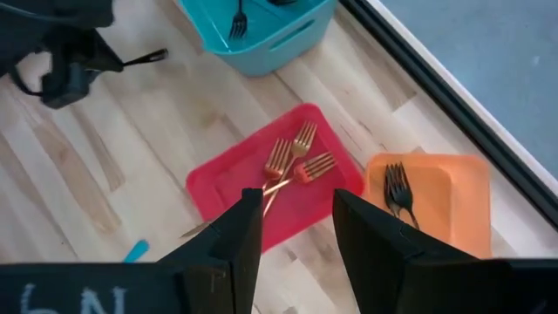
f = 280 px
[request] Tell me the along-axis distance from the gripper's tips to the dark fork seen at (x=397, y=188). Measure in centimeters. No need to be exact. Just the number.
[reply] 22
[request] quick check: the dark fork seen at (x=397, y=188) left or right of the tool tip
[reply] right
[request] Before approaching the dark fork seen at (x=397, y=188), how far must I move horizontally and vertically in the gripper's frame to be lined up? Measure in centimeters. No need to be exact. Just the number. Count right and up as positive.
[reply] [14, -11]
